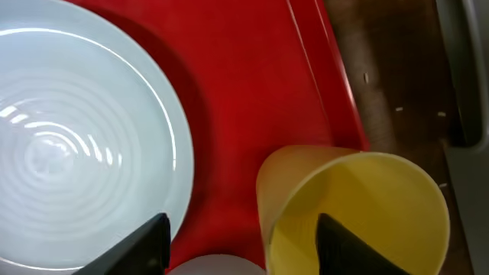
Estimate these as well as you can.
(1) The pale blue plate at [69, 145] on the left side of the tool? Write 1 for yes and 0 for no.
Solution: 1
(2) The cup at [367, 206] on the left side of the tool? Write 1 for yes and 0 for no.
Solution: 0
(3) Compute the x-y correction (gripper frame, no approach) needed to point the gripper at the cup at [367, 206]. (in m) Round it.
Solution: It's 0.07 m to the right and 0.02 m down.
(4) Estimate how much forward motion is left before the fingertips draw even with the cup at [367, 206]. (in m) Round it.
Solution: 0.03 m from the fingertips.
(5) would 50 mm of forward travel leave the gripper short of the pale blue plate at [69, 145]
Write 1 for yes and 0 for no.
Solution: 1
